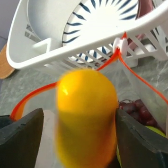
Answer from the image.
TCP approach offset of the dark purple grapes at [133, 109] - 8.6 cm
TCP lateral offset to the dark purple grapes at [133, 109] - Right: 8.2 cm
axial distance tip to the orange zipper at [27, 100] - 2.2 cm
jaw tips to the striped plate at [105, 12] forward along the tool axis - 32.1 cm
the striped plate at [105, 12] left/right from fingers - Right: 4.8 cm
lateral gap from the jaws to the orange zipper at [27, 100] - Left: 4.8 cm
